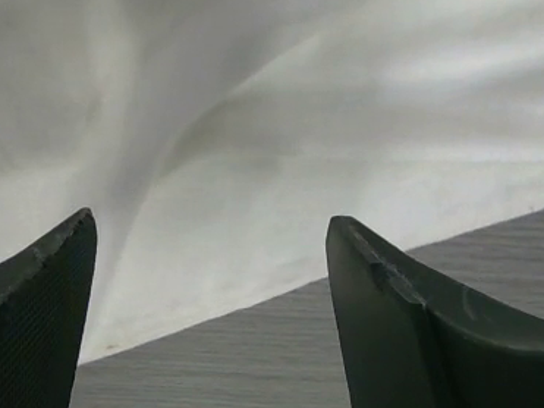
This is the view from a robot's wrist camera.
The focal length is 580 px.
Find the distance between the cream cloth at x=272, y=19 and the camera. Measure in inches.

6.2

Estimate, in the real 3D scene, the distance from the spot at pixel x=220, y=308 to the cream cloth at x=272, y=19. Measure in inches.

4.0

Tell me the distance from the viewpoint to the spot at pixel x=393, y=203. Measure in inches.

7.5

